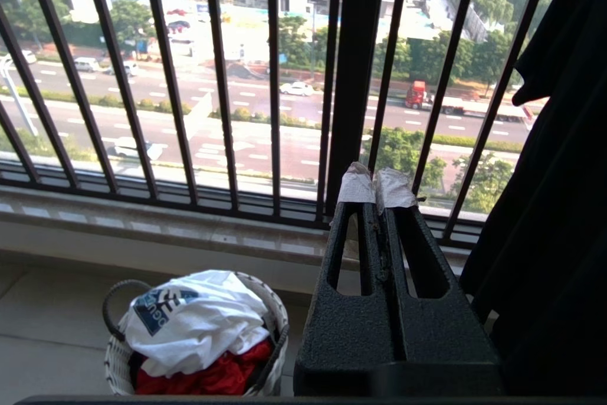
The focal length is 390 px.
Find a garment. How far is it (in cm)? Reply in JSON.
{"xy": [197, 323], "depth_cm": 76.6}
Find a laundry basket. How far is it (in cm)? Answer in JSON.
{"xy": [117, 363], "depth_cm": 81.3}
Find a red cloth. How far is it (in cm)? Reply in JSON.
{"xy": [210, 379], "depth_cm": 75.1}
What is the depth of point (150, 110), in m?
1.01
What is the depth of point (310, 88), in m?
0.94
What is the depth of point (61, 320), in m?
1.20
